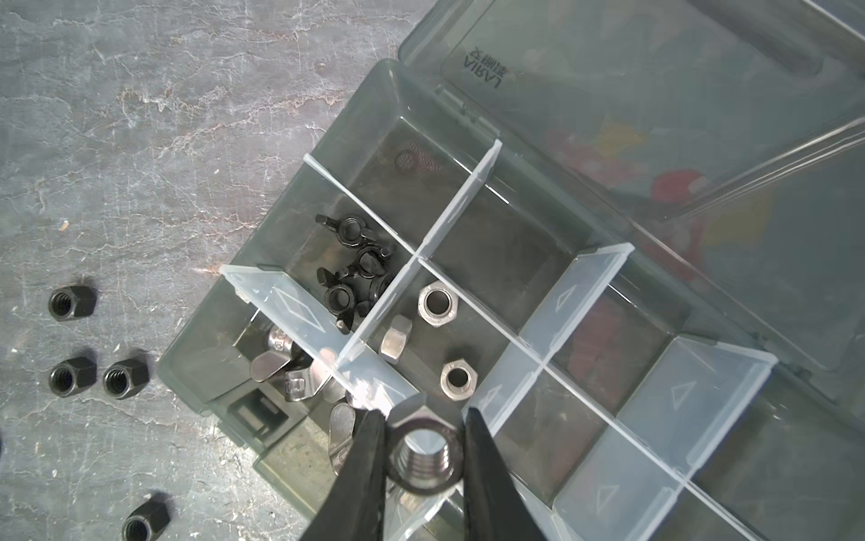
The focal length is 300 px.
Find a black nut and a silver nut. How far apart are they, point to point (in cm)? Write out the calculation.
Black nut: pixel (124, 380), depth ≈ 20.7 cm
Silver nut: pixel (437, 299), depth ≈ 19.2 cm
Difference across the image ≈ 22.0 cm
Depth difference = 20.7 − 19.2 = 1.5 cm
Total distance = √(difference across the image² + depth difference²) = √(22.0² + 1.5²) = 22.1 cm
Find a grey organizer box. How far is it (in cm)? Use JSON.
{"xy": [484, 218], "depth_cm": 19.4}
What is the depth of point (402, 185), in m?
0.20
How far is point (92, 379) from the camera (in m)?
0.21
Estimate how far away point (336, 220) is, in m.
0.20
